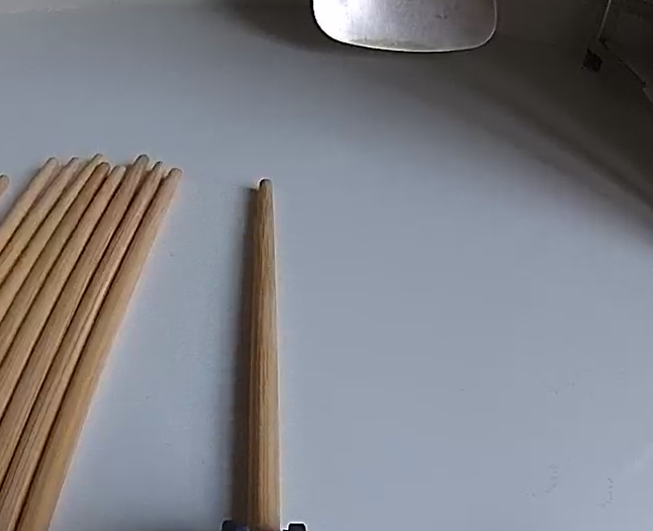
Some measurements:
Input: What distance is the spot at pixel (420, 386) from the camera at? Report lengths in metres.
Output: Around 0.159 m.
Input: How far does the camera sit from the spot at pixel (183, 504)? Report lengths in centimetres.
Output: Around 12.6 cm.
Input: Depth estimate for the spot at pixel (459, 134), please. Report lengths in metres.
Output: Around 0.265 m.
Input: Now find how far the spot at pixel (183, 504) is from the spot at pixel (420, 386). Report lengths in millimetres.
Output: Around 68 mm.
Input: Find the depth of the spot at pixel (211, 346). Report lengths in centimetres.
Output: Around 16.1 cm.
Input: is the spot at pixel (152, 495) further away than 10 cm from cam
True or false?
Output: True.
